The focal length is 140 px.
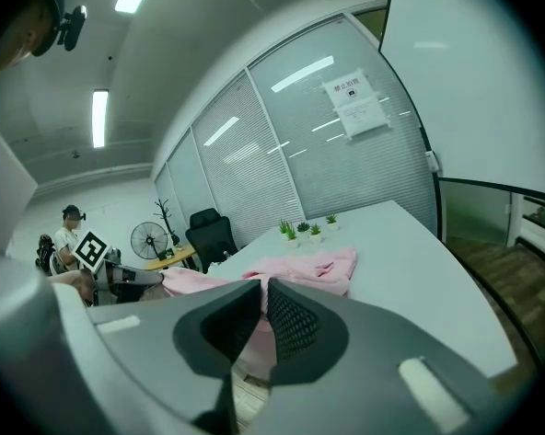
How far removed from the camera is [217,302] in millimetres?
68

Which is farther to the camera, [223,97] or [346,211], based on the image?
[223,97]

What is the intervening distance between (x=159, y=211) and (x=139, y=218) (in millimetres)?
513

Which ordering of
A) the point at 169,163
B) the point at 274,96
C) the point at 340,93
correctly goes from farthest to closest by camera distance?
the point at 169,163 > the point at 274,96 > the point at 340,93

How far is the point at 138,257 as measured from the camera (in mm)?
2211

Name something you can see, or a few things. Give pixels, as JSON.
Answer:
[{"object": "shirt", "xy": [307, 266]}]

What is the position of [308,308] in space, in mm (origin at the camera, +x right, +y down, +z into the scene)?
(20, 49, 66)

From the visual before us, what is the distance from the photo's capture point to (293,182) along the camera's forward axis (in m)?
1.152

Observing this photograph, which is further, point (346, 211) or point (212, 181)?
point (212, 181)

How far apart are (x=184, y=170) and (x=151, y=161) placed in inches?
67.06

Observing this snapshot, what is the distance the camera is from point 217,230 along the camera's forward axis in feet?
4.984

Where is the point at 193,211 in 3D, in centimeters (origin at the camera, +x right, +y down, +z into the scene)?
(-130.2, -8.7, 211.0)

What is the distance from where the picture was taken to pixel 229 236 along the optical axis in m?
1.565

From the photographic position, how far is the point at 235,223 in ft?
5.463

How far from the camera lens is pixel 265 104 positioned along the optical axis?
1.041 meters

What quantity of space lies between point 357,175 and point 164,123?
124.64 inches

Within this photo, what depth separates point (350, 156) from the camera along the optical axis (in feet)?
2.932

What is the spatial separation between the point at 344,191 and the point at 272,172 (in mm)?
631
